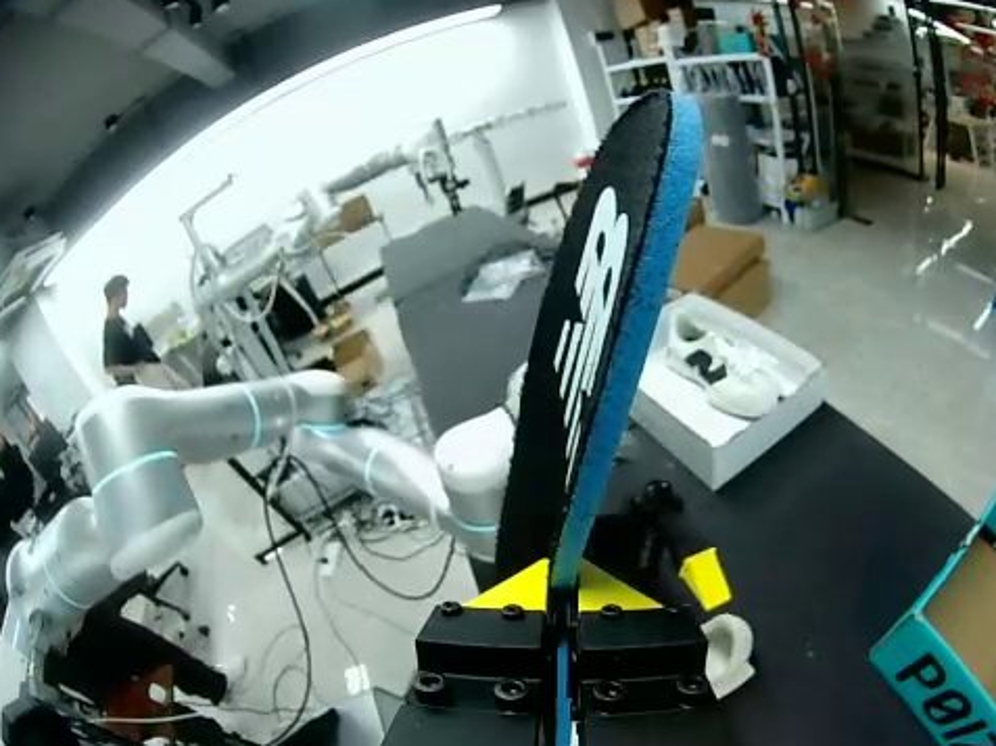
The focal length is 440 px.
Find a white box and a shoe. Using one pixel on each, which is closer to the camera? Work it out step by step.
White box: at (708, 450), depth ≈ 63.3 cm
Shoe: at (731, 370), depth ≈ 77.4 cm
Comparison: 63.3 < 77.4
Answer: white box
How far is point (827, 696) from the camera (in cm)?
39.0
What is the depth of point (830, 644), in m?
0.44
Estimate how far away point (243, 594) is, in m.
1.71
